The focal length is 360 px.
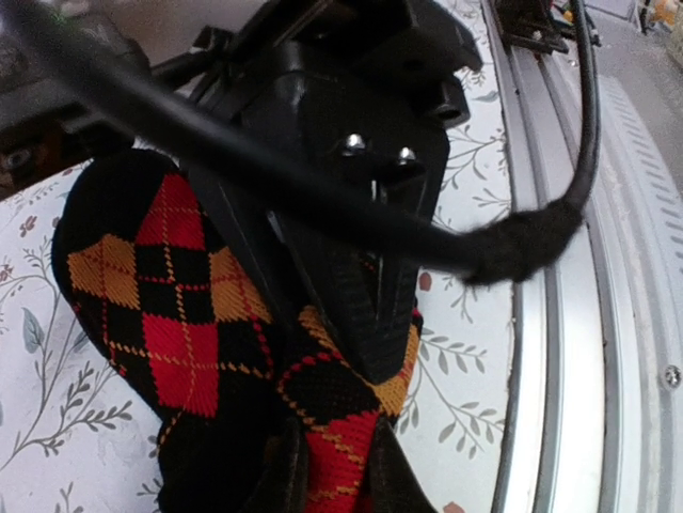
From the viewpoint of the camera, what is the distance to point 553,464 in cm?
9.6

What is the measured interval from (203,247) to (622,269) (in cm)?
19.0

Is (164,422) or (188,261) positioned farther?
(188,261)

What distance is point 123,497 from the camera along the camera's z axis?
0.095 metres

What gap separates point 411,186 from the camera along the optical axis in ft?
0.355

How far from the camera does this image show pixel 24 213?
18.3 centimetres

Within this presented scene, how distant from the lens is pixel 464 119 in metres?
0.107

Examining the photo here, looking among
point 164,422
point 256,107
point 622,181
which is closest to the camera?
point 256,107

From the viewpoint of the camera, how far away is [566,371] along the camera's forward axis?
11.5cm

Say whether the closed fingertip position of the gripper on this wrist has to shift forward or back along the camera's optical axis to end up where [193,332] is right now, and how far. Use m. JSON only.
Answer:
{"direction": "forward", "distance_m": 0.028}

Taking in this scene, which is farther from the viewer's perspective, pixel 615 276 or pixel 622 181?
pixel 622 181

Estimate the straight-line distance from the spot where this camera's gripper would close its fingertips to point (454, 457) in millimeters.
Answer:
42

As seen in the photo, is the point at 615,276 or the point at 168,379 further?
the point at 615,276

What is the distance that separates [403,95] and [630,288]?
136mm

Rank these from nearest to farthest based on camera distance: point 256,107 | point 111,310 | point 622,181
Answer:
point 256,107 → point 111,310 → point 622,181

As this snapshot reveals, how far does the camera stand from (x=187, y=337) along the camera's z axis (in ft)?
0.398

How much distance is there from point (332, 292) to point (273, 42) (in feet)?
0.215

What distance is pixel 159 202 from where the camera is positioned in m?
0.147

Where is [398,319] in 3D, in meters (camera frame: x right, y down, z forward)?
(0.017, 0.019, 0.100)

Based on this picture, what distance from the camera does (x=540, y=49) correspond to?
0.886ft

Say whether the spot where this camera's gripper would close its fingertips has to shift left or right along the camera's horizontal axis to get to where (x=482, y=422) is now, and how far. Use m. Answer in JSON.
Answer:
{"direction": "right", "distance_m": 0.049}

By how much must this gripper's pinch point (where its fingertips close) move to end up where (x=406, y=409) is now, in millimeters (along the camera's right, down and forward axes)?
(23, 2, 20)

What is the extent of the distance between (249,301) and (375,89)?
74 millimetres

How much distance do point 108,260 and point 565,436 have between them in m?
0.190

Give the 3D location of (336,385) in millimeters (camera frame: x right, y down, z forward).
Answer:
(0, 33, 86)

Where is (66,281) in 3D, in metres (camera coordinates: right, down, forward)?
(-0.112, 0.012, 0.121)

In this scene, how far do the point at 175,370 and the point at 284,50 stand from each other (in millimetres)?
106
